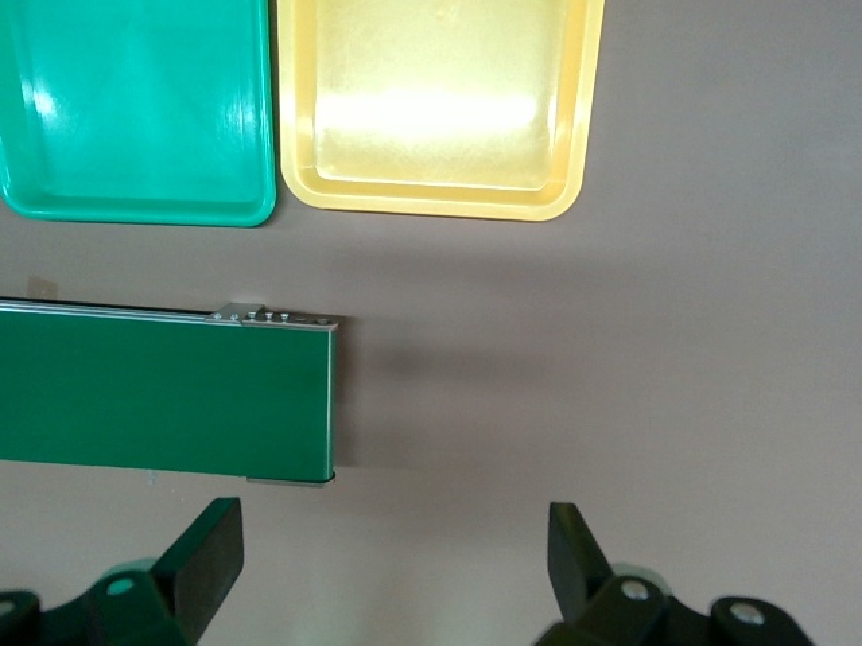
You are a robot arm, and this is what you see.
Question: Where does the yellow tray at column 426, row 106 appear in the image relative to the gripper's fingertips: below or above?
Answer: above

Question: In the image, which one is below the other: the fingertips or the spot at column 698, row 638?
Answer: the spot at column 698, row 638

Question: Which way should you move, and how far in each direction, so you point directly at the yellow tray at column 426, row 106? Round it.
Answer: right by 0.01 metres, up by 0.22 metres

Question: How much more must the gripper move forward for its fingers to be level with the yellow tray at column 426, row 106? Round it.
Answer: about 0.33 metres

